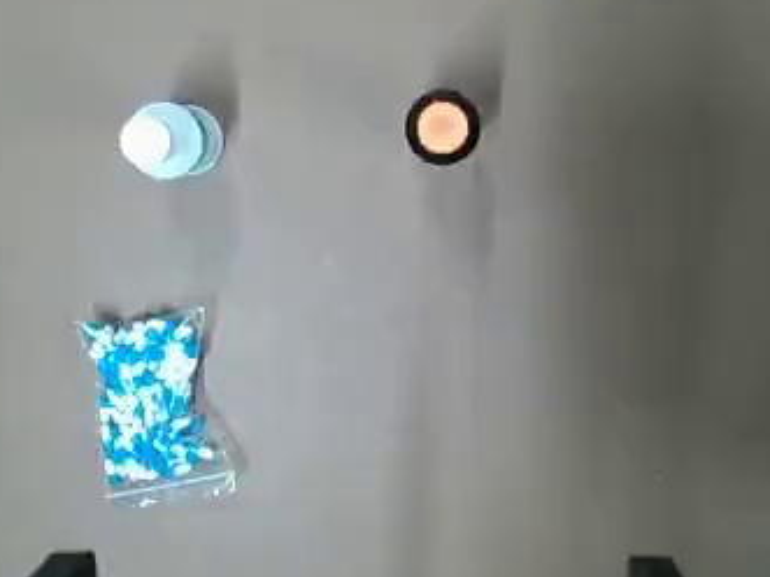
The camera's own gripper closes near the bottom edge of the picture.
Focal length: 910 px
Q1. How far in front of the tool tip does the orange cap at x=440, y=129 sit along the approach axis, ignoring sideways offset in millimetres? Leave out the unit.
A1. 365

